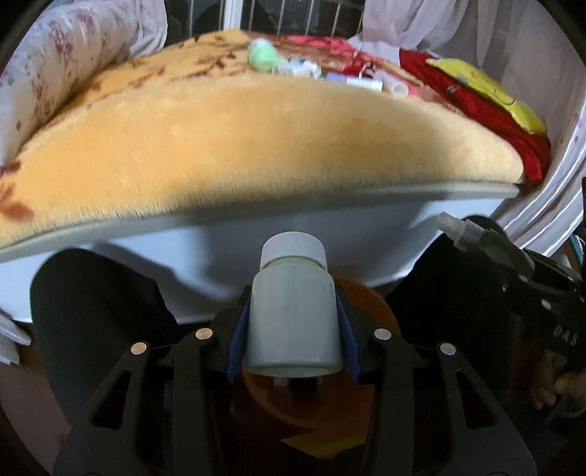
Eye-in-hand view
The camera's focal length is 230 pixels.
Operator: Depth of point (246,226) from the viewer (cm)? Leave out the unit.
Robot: 22.4
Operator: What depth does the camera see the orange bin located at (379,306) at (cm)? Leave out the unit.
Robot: 33.2
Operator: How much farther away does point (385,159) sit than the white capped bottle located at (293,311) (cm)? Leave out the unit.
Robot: 8.1
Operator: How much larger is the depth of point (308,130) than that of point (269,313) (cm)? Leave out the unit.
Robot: 5.8
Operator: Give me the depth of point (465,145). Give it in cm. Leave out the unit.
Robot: 19.2
